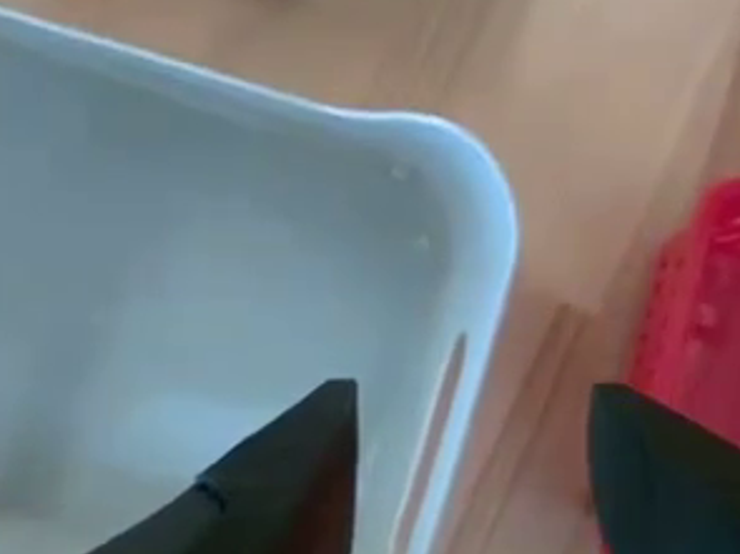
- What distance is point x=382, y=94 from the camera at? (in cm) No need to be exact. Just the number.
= 23
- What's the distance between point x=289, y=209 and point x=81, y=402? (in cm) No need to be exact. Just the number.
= 8
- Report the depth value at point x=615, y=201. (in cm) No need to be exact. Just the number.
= 23
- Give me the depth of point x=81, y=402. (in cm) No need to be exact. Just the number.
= 24
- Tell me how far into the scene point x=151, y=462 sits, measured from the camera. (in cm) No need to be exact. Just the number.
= 24
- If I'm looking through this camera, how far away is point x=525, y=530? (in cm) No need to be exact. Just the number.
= 24
